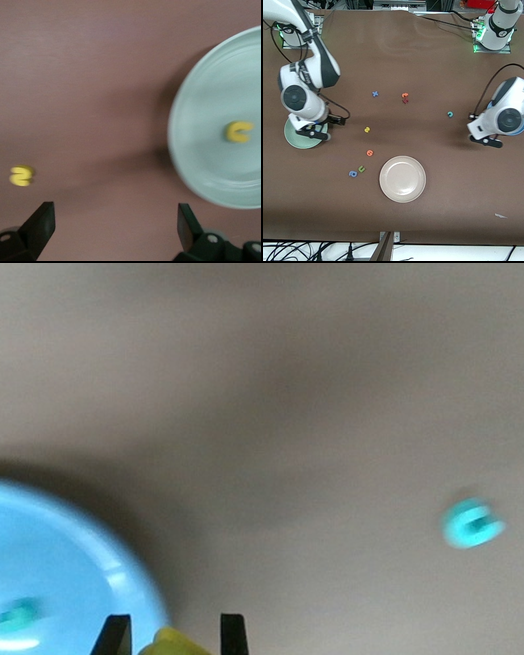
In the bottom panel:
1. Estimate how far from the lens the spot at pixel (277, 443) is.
24.6 cm
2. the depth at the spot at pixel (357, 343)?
22.5 cm
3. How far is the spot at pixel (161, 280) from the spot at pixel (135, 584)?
14.5 cm
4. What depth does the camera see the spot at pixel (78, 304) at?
20.5 cm
